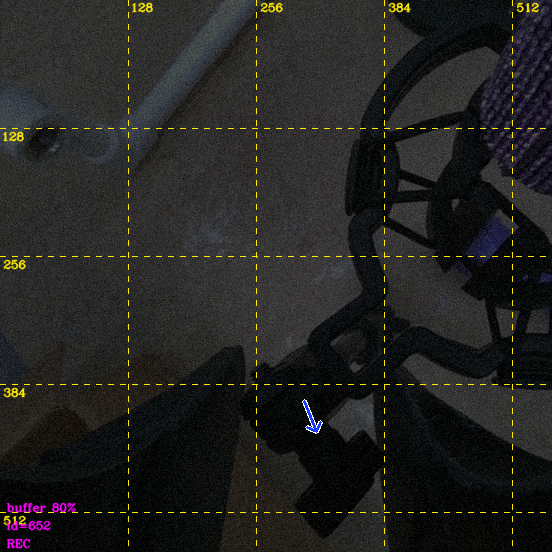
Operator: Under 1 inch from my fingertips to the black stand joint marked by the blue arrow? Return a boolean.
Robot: False
